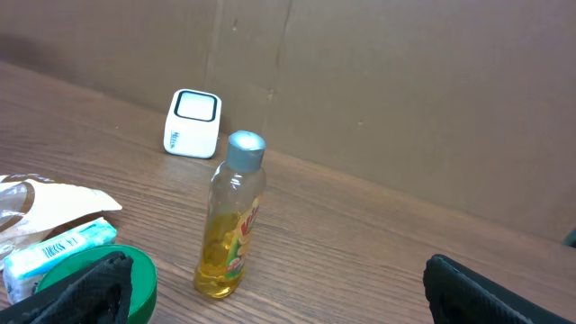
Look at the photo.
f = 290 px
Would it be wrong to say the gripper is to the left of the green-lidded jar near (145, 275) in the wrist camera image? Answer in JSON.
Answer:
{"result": "yes"}
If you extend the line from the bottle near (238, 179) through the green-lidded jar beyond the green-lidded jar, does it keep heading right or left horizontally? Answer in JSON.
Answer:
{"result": "left"}
